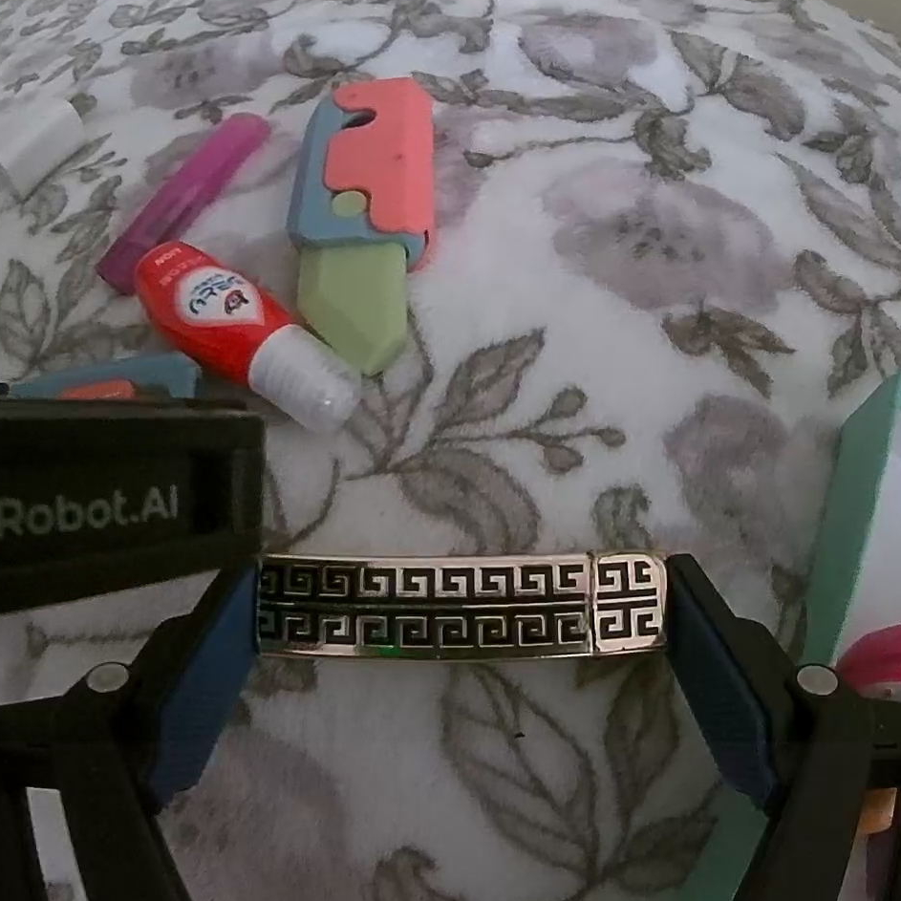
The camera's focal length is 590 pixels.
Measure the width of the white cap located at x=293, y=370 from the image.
1.8 cm

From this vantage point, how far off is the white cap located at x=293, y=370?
13.1 cm

